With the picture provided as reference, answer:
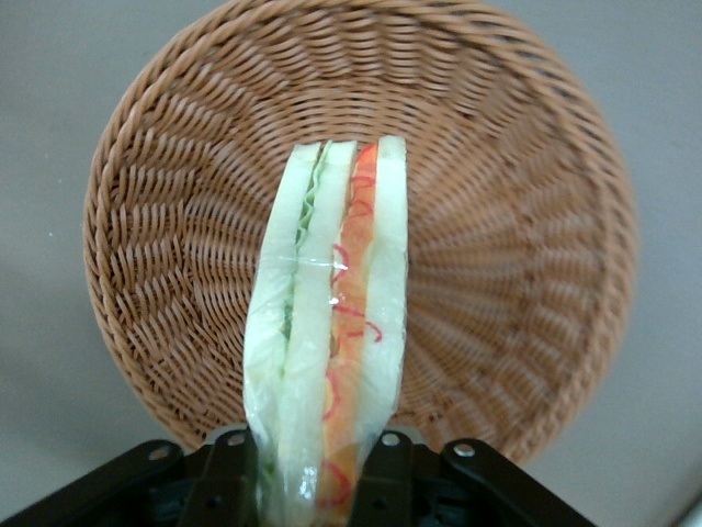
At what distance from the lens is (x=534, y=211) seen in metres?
0.242

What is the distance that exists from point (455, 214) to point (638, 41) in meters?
0.136

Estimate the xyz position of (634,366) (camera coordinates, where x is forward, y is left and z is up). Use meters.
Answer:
(0.281, -0.187, -0.064)

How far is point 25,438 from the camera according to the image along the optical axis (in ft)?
1.114

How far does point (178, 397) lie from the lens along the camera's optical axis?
265mm

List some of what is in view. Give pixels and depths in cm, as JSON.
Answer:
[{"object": "wrapped sandwich", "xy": [330, 328], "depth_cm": 12.7}]

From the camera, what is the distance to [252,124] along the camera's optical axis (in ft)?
0.826

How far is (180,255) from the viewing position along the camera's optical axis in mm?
275

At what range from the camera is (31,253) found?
298 millimetres

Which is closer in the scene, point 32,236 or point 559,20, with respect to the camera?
point 559,20

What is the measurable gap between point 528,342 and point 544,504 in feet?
0.582

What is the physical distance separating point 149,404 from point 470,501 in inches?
8.73

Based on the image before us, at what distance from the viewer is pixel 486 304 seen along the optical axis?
26.5 centimetres

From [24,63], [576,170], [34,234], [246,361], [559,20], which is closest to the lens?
[246,361]

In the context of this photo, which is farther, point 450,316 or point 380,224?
point 450,316

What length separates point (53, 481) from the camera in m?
0.348

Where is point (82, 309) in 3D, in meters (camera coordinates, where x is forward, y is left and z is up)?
(0.306, 0.196, -0.029)
